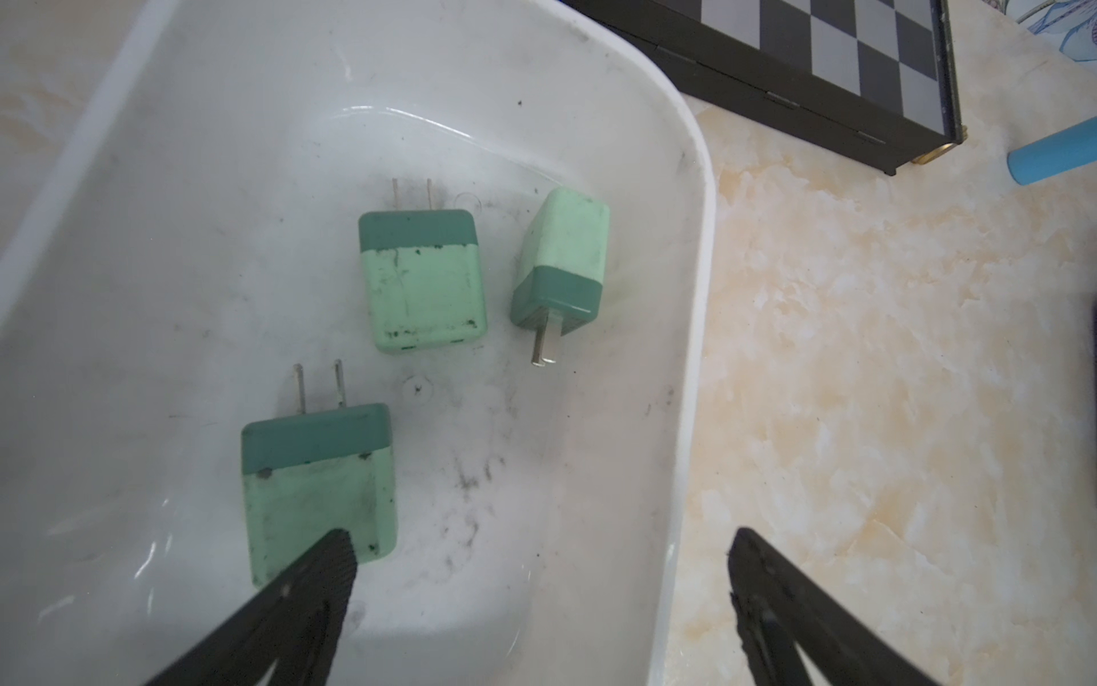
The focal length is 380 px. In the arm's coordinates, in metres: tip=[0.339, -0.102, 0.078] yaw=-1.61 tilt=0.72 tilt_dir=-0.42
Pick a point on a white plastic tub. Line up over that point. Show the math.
White plastic tub: pixel (180, 275)
Where the gripper would land: (496, 499)
Offset right in the picture ≈ -0.102 m
Offset up in the picture ≈ 0.071 m
Picture right, in the arm's axes = (cos(yaw), sin(yaw)) = (cos(-1.61), sin(-1.61)) = (-0.039, -0.999)
Picture up, in the arm's axes = (-sin(yaw), cos(yaw)) = (0.999, -0.039)
Move = offset right * picture right + offset up * picture up = -0.102 * (-0.039, -0.999) + 0.071 * (0.999, -0.039) = (0.075, 0.099) m
Target = tip + move = (0.339, -0.102) + (0.075, 0.099) = (0.414, -0.003) m
Distance to move = sqrt(0.075^2 + 0.099^2) = 0.124 m
Lined up already (within 0.02 m)? 0.124 >= 0.02, so no
